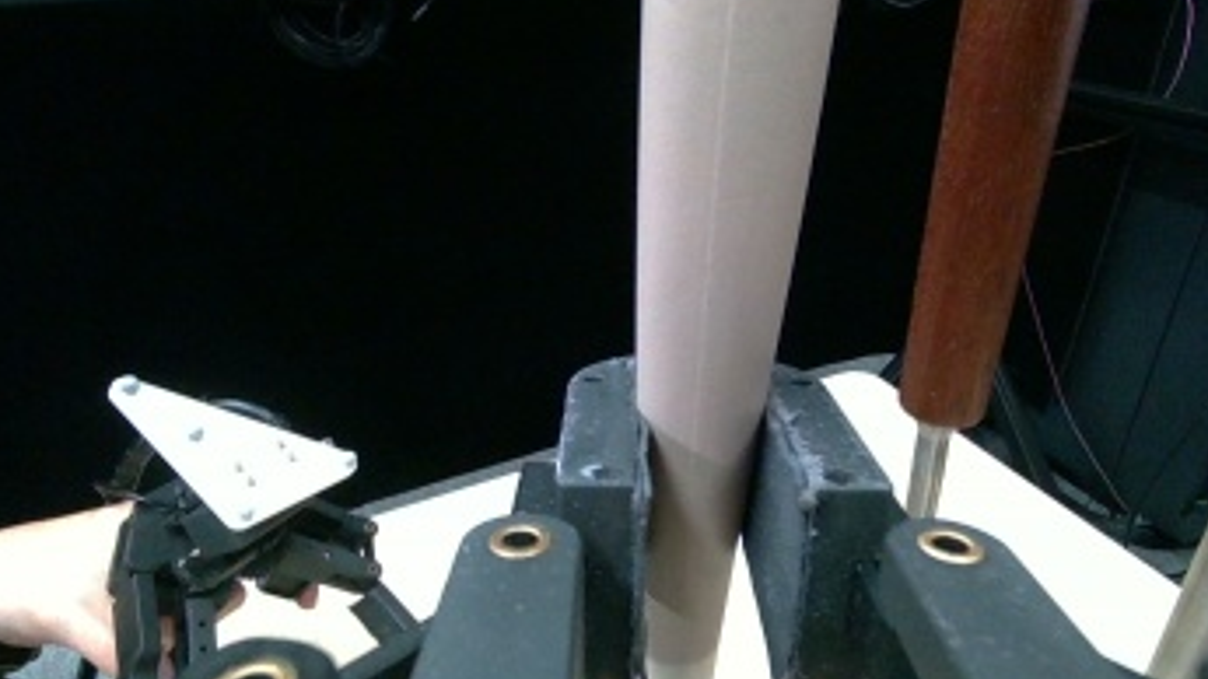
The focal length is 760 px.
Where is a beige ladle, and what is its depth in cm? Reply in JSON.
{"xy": [723, 208], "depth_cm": 7.0}
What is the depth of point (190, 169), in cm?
92.8
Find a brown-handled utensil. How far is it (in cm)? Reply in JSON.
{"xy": [999, 173], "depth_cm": 13.4}
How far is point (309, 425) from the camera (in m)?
1.15
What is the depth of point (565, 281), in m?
1.20
